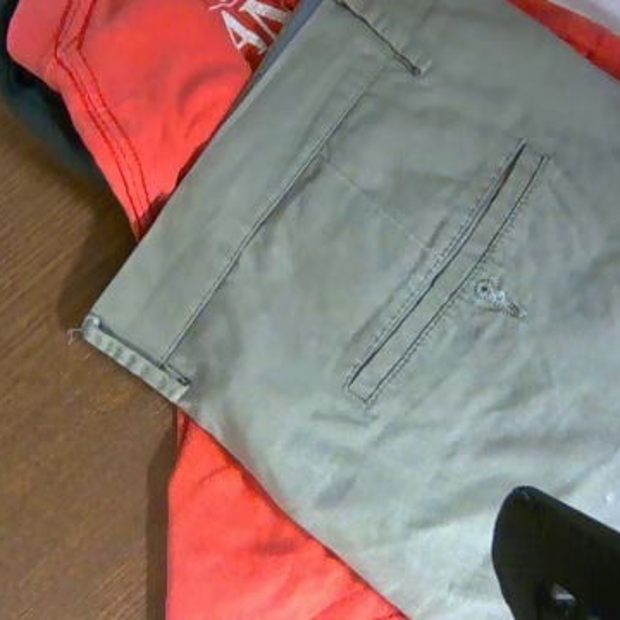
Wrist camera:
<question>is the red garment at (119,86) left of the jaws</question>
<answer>Yes.</answer>
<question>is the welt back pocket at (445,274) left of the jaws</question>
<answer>No.</answer>
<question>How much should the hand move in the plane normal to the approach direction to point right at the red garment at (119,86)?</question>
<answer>Left 4.4 cm, up 6.0 cm.</answer>
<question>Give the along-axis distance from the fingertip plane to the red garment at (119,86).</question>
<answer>About 15.1 cm.</answer>
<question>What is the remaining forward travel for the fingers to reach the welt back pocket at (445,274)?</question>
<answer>About 15.1 cm.</answer>
